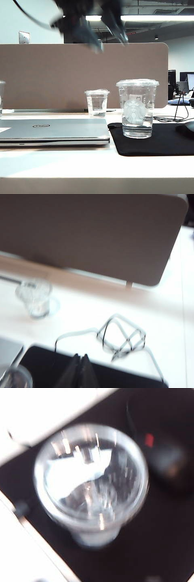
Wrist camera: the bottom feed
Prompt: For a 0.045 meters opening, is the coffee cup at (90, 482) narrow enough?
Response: nope

